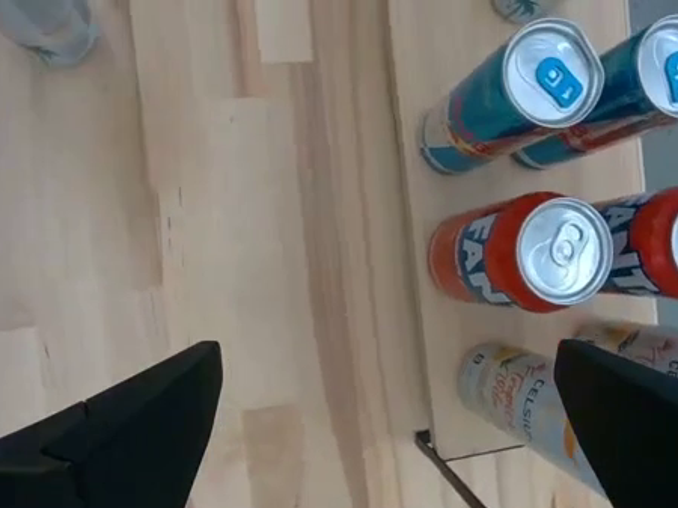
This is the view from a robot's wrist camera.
Would a line sliding down from the top of the photo reach the orange can @ (522,254) before the blue can @ (528,92)? no
With image rows numbered from the top starting at zero, is the row number of the blue can @ (528,92) smaller than that of the white can @ (508,389)? yes
